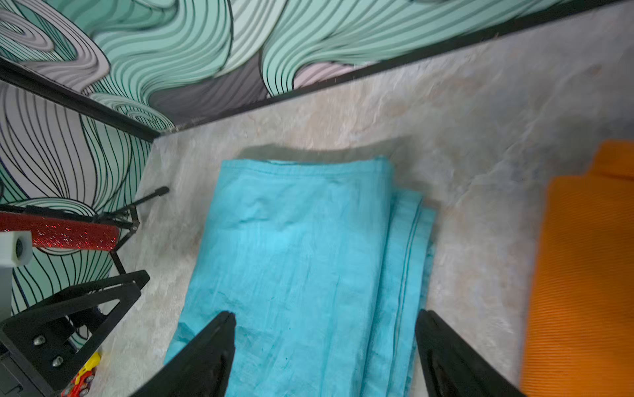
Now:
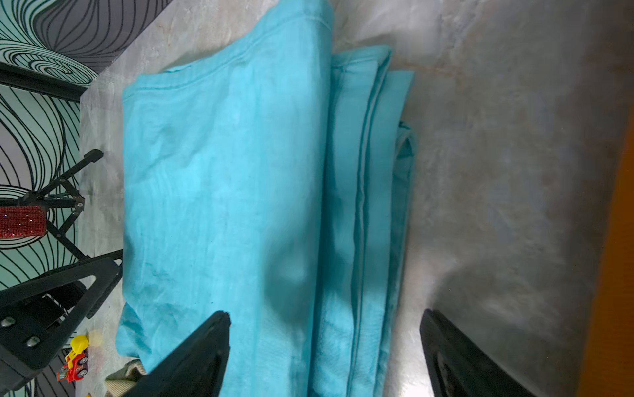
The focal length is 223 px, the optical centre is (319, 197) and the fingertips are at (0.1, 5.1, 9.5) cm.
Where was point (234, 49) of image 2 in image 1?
[328, 169]
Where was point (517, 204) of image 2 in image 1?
[488, 295]
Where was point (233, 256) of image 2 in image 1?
[311, 298]
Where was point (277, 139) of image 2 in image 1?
[357, 233]
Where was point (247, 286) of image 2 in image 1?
[320, 319]
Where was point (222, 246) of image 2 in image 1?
[302, 289]
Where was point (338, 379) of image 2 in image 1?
[380, 390]
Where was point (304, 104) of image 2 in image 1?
[376, 219]
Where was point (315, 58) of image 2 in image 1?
[385, 198]
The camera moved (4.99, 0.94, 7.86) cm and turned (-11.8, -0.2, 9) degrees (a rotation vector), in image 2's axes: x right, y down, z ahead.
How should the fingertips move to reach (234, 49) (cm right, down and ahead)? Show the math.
In image 1: (328, 169)
Lens distortion: small
Without the rotation = (328, 169) rotated by (11.8, 0.2, -9) degrees = (321, 119)
Disparity in x = 321 - 234 = 87 px
Pixels from centre = 321 - 319 = 2 px
Depth = (focal length × move right - pixels from centre × move ahead) / disparity = (223 × 4.99 - 2 × 7.86) / 87 = (1112.77 - 15.72) / 87 = 1097.05 / 87 = 12.6 cm
Right of the camera ≈ -4.8 cm
Down from the camera ≈ -7.9 cm
From the fingertips = (right, down, depth) - fingertips = (-4.8, -7.9, 12.6) - (0.1, 5.1, 9.5) = (-4.9, -13.0, 3.1) cm
Between the fingers? no
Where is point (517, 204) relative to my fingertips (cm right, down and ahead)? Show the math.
In image 1: (488, 295)
Lens distortion: small
Without the rotation = (488, 295) rotated by (11.8, 0.2, -9) degrees = (489, 219)
Disparity in x = 489 - 517 = -28 px
Pixels from centre = 489 - 319 = 170 px
Depth = (focal length × move right - pixels from centre × move ahead) / disparity = (223 × 4.99 - 170 × 7.86) / (-28) = (1112.77 - 1336.2) / (-28) = -223.43 / (-28) = 8.0 cm
Right of the camera = (x - centre x) × depth / focal length = (517 - 319) × 8.0 / 223 = 7.1 cm
Down from the camera = (y - centre y) × depth / focal length = (204 - 197) × 8.0 / 223 = 0.3 cm
From the fingertips = (right, down, depth) - fingertips = (7.1, 0.3, 8.0) - (0.1, 5.1, 9.5) = (7.0, -4.8, -1.5) cm
Between the fingers? no
